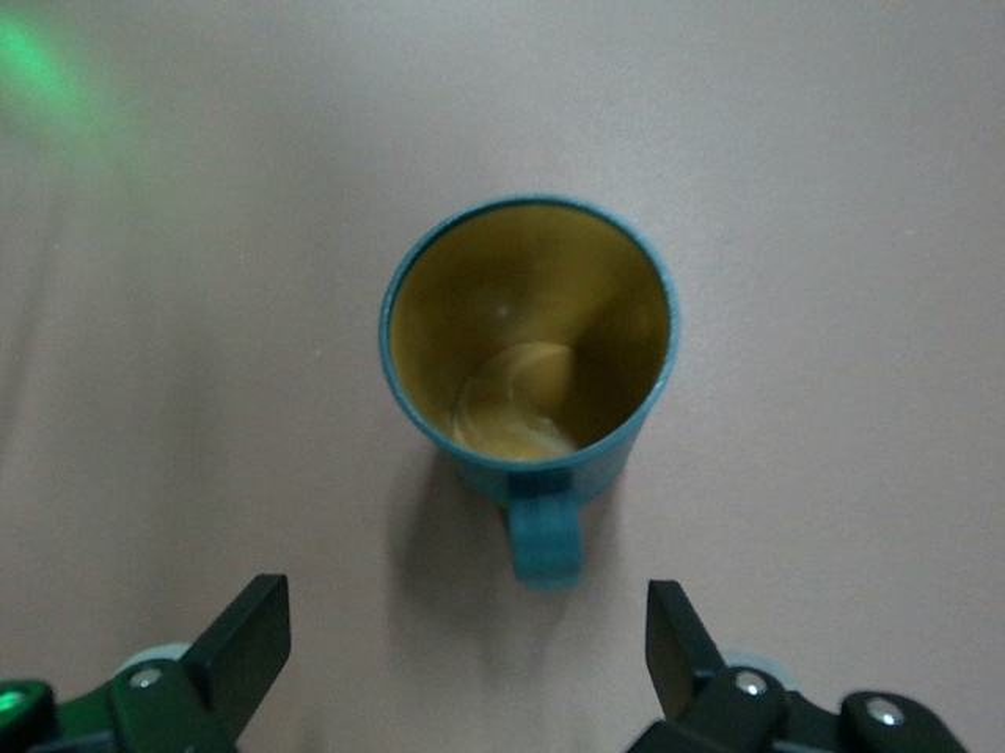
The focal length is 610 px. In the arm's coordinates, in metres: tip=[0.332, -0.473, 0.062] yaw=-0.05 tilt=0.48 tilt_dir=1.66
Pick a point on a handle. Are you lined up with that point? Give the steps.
Handle: pixel (545, 545)
Spot straight below the gripper: (494, 617)
Error right in the image ≈ 0.021 m
Error up in the image ≈ 0.016 m
Image right, in the arm's axes = (cos(yaw), sin(yaw)) = (cos(-0.05), sin(-0.05)) = (0.999, -0.050)
Image up, in the arm's axes = (-sin(yaw), cos(yaw)) = (0.050, 0.999)
Move = error right × image right + error up × image up = 0.021 × (0.999, -0.050) + 0.016 × (0.050, 0.999) = (0.022, 0.015) m
Goal = tip + move = (0.332, -0.473) + (0.022, 0.015) = (0.354, -0.458) m
Distance to move = √(0.022² + 0.015²) = 0.027 m
Lined up (within 0.02 m)? 0.027 ≥ 0.02, so no
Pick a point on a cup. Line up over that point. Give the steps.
Cup: pixel (531, 320)
Spot straight below the gripper: (494, 617)
Error right in the image ≈ 0.018 m
Error up in the image ≈ 0.111 m
Image right, in the arm's axes = (cos(yaw), sin(yaw)) = (cos(-0.05), sin(-0.05)) = (0.999, -0.050)
Image up, in the arm's axes = (-sin(yaw), cos(yaw)) = (0.050, 0.999)
Move = error right × image right + error up × image up = 0.018 × (0.999, -0.050) + 0.111 × (0.050, 0.999) = (0.024, 0.110) m
Goal = tip + move = (0.332, -0.473) + (0.024, 0.110) = (0.356, -0.363) m
Distance to move = √(0.024² + 0.110²) = 0.113 m
Lined up before moving (within 0.02 m)? 0.113 ≥ 0.02, so no
